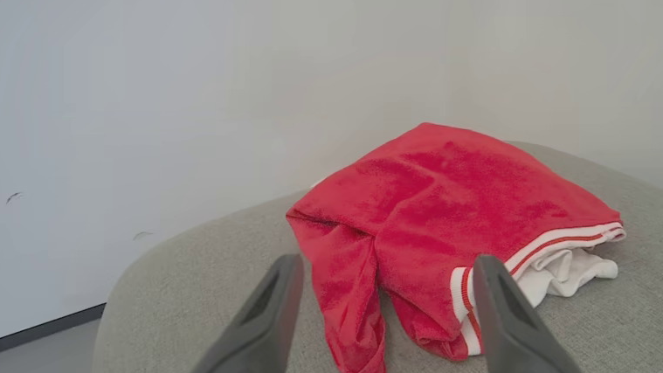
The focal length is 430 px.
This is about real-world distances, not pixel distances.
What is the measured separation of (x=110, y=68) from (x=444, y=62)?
654mm

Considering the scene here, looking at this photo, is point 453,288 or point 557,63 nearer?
point 453,288

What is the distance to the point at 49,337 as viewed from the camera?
922mm

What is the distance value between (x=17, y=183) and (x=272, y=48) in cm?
49.0

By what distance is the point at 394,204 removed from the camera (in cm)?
30.7

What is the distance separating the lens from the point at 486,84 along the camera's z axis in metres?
0.872

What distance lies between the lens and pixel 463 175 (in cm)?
31.4

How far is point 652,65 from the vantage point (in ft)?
1.761

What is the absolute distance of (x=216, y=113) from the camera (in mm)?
850

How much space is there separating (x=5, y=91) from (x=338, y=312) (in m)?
0.735

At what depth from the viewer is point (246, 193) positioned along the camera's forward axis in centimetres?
92.3

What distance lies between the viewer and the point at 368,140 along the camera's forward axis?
974mm

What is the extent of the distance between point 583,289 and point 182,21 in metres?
0.751

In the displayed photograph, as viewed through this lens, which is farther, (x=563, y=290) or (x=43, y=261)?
(x=43, y=261)

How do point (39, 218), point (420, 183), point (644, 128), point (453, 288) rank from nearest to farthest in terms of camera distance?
point (453, 288)
point (420, 183)
point (644, 128)
point (39, 218)

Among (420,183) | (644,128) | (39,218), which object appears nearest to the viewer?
(420,183)

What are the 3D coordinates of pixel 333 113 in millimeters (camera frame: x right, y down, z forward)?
(7, -154, 931)

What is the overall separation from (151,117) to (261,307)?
0.796 m

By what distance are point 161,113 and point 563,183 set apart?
2.339 ft

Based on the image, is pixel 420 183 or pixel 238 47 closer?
pixel 420 183

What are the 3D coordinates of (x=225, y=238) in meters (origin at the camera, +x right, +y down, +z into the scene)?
(-0.107, 0.053, 0.458)

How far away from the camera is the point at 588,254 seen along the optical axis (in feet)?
0.849

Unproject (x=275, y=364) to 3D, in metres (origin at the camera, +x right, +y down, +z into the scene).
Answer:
(-0.011, 0.035, 0.084)
